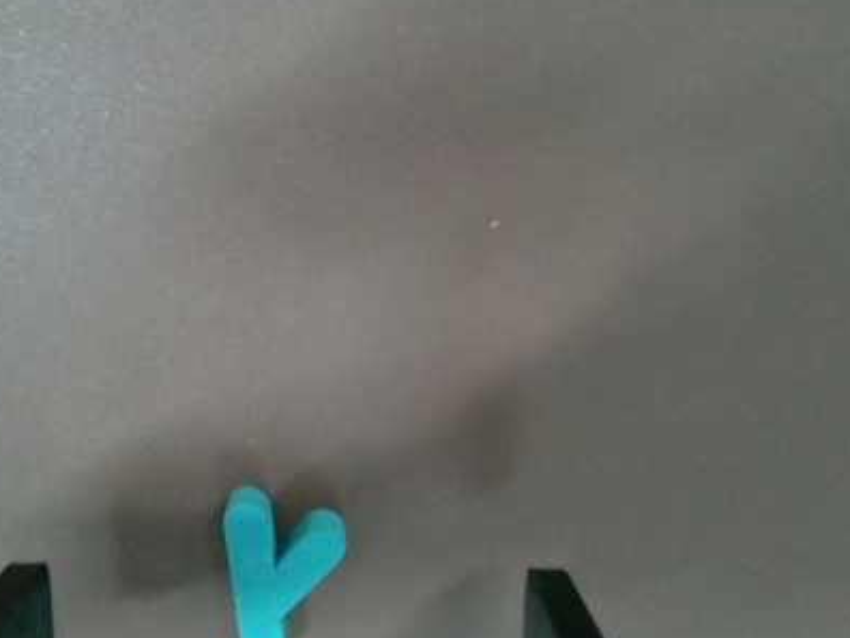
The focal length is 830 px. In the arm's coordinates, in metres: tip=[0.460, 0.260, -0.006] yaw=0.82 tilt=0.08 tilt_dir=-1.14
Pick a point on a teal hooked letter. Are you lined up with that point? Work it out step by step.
Teal hooked letter: at (271, 578)
Where the gripper would land: (296, 589)
Gap right in the image ~ -0.005 m
Gap up in the image ~ 0.005 m
Image right, in the arm's axes = (cos(yaw), sin(yaw)) = (cos(0.82), sin(0.82)) = (0.682, 0.731)
Image up, in the arm's axes = (-sin(yaw), cos(yaw)) = (-0.731, 0.682)
Move = gap right * image right + gap up * image up = -0.005 * (0.682, 0.731) + 0.005 * (-0.731, 0.682) = (-0.007, 0.000) m
Goal = tip + move = (0.460, 0.260) + (-0.007, 0.000) = (0.453, 0.260) m
Length of the move = sqrt((-0.007)**2 + 0.000**2) = 0.007 m
Lined up (within 0.02 m)? 0.007 < 0.02, so yes
